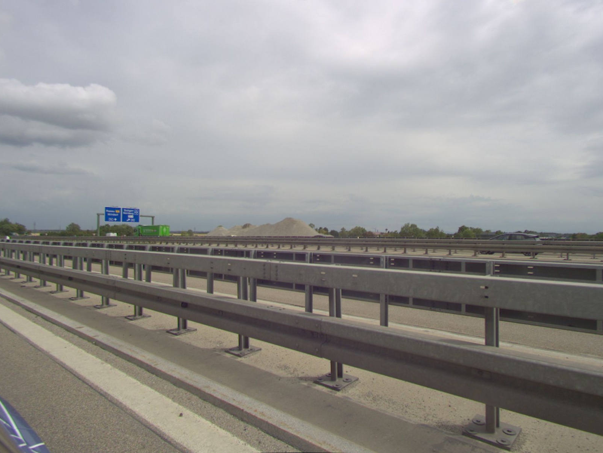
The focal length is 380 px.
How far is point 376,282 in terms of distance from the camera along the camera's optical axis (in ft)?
36.8

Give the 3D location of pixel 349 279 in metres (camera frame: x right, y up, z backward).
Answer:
(1.53, -1.64, -11.91)

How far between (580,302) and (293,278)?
774 cm

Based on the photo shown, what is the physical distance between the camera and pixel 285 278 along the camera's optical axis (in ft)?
41.3

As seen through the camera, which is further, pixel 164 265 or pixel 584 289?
pixel 164 265

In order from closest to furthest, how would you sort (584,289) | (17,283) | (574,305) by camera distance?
(584,289) < (574,305) < (17,283)

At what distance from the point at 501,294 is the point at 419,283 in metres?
2.43

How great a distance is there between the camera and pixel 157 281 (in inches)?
483

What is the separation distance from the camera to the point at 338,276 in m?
12.7

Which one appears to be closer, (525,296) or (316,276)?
(525,296)

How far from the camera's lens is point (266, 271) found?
1470cm

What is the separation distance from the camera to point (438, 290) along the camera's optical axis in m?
9.40

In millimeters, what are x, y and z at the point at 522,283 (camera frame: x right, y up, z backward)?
(1323, -331, -2240)

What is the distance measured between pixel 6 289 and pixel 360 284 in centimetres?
929

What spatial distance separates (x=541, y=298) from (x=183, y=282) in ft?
31.7

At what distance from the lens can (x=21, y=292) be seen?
9.11 m

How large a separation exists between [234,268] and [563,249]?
14.7 meters

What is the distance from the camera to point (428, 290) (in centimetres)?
948

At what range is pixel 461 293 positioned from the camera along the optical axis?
9.00 m

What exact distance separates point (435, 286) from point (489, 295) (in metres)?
1.64

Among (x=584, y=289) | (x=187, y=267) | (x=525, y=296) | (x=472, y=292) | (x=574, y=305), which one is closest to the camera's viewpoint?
(x=584, y=289)

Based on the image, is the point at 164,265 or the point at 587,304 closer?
the point at 587,304

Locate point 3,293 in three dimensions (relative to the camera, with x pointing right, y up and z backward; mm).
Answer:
(-7038, -1556, -8949)
